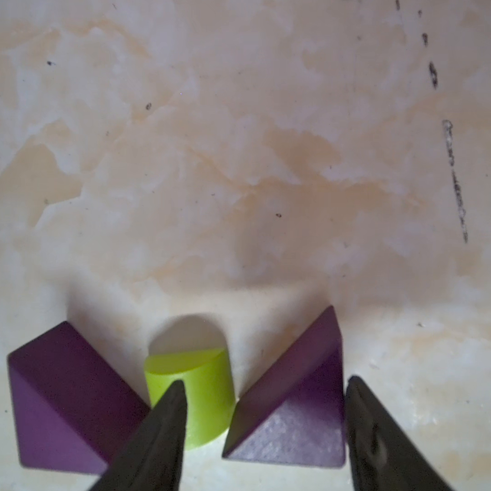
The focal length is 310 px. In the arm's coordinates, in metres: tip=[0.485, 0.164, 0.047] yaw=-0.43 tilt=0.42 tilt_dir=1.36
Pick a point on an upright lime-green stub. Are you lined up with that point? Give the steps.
Upright lime-green stub: at (195, 386)
Spot straight below the gripper: (266, 365)
Gap right in the image ≈ -0.027 m
Gap up in the image ≈ -0.006 m
Image right, in the arm's axes = (cos(yaw), sin(yaw)) = (cos(-0.43), sin(-0.43)) = (0.909, -0.417)
Image up, in the arm's axes = (-sin(yaw), cos(yaw)) = (0.417, 0.909)
Move = gap right × image right + gap up × image up = -0.027 × (0.909, -0.417) + (-0.006) × (0.417, 0.909) = (-0.027, 0.006) m
Target = tip + move = (0.485, 0.164) + (-0.027, 0.006) = (0.458, 0.170) m
Distance to move = √((-0.027)² + 0.006²) = 0.028 m
Lined up (within 0.02 m)? 0.028 ≥ 0.02, so no
